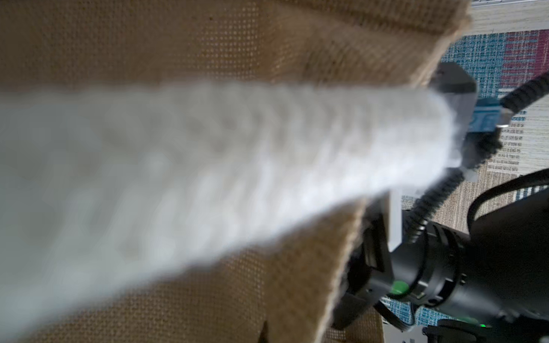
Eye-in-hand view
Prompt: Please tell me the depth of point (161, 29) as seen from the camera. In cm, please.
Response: Around 10.9 centimeters

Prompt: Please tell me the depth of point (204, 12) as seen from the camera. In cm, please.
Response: Around 10.2 centimeters

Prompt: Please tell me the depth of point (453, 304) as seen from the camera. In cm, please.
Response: Around 15.9 centimeters

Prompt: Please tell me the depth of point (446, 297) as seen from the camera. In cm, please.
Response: Around 15.8 centimeters

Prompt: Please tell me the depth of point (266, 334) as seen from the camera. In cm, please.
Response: Around 7.3 centimeters

